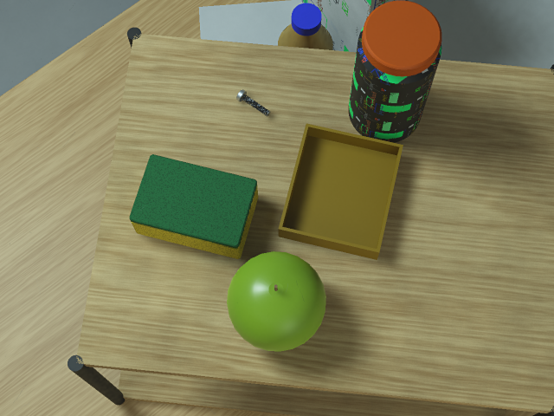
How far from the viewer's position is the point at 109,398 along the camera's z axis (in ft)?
2.970

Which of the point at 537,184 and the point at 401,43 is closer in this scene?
the point at 401,43

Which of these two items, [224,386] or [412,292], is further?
[224,386]

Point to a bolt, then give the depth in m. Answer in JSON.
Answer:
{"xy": [251, 102], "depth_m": 0.831}

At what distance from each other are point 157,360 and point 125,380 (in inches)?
8.14

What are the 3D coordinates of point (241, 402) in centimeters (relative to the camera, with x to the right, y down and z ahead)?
(-3.7, 20.2, 94.1)

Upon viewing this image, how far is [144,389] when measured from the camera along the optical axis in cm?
94.7

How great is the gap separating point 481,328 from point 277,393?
264mm

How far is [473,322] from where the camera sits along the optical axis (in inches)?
30.22

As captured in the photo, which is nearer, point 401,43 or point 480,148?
point 401,43

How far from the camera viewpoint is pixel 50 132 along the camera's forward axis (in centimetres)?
106.2

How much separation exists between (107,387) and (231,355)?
0.170 meters

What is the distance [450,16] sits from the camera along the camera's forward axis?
110.9 centimetres

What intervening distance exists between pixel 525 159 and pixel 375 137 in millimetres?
139

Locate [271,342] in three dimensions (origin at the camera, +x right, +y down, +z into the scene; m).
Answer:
(-0.004, 0.106, 0.711)

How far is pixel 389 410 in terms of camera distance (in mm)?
937

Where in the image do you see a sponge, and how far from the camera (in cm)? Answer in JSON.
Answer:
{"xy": [195, 206], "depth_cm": 76.4}

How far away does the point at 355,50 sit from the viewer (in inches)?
40.50

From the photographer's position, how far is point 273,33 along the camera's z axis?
110.4 cm
